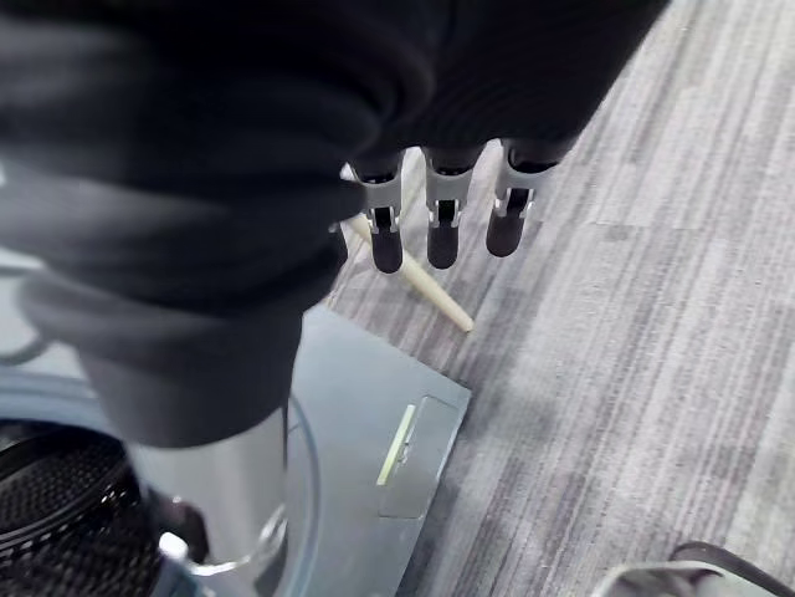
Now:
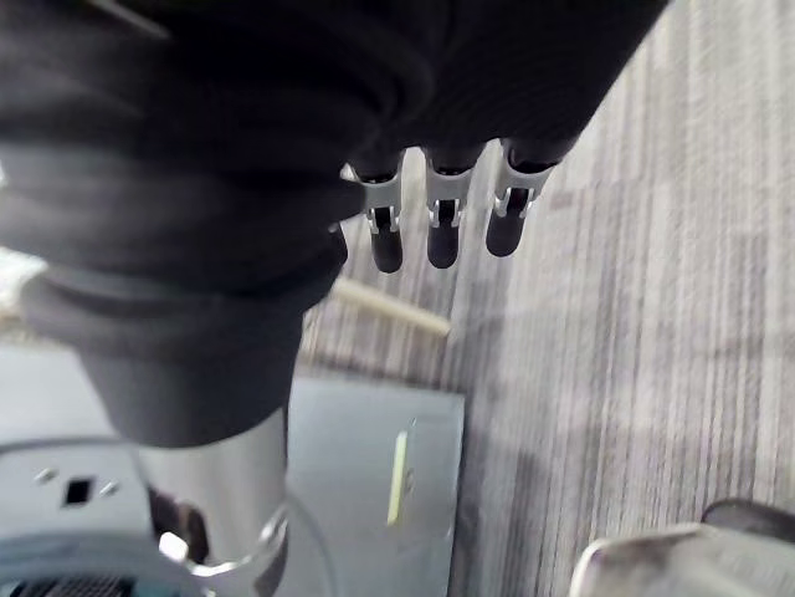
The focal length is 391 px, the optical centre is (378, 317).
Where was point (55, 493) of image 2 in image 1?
hidden
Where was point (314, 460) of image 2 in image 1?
[331, 399]
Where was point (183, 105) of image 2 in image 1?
on the gripper
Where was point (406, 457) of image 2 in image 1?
[408, 426]
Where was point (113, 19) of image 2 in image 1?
on the gripper
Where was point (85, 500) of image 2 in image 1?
hidden
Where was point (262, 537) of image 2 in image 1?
on the gripper
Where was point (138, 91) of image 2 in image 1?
on the gripper
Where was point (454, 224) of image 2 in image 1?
on the gripper
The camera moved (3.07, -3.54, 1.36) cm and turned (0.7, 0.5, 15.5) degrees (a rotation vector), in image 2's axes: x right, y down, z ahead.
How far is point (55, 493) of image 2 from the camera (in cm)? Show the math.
Same point in image 1: hidden, so can't triangulate
Estimated depth ≈ 21.8 cm
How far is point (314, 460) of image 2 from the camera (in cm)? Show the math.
Same point in image 1: (331, 399)
Lens distortion: small
With the camera's turn undone = (331, 399) rotated by (-0.7, -0.5, -15.5) degrees = (352, 414)
Disparity in y = 414 - 460 = -46 px
Pixels from centre = 414 - 317 = 97 px
Depth = (focal length × move down - pixels from centre × move ahead) / disparity = (391 × (-3.54) - 97 × 1.36) / (-46) = (-1384.14 - 131.92) / (-46) = -1516.06 / (-46) = 33.0 cm
